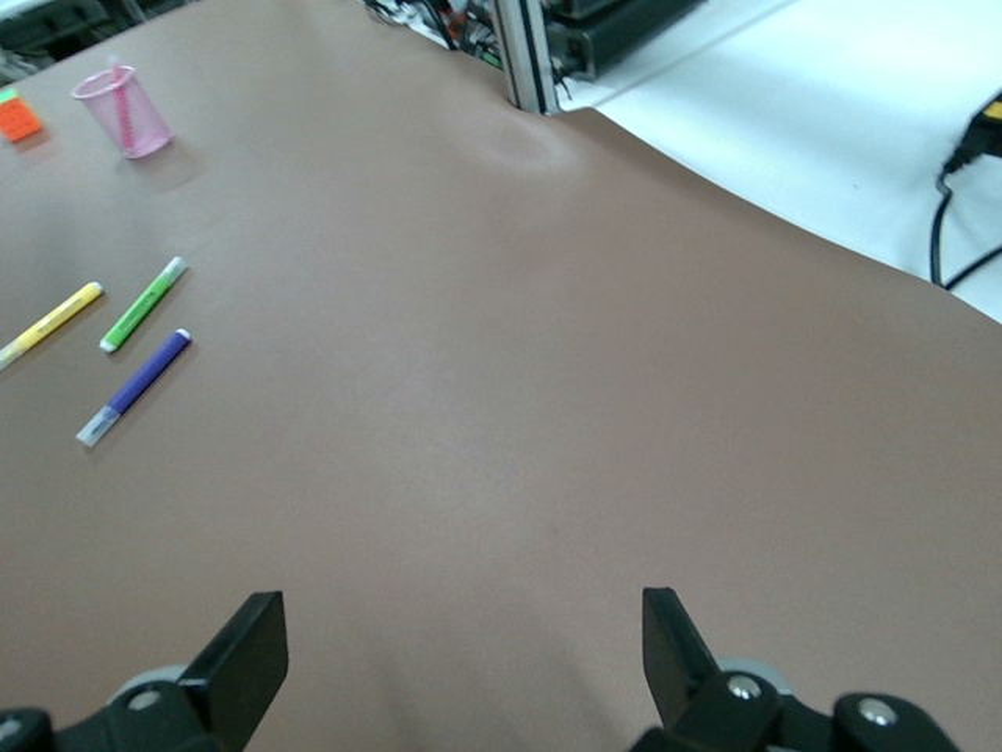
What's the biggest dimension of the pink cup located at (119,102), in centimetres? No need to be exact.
It's 13 cm long.
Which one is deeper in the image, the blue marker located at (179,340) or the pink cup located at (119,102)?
The pink cup is deeper.
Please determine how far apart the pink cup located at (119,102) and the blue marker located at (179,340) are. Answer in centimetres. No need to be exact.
Estimated: 52 cm.
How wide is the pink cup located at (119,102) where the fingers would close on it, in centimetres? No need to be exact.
The pink cup located at (119,102): about 8 cm.
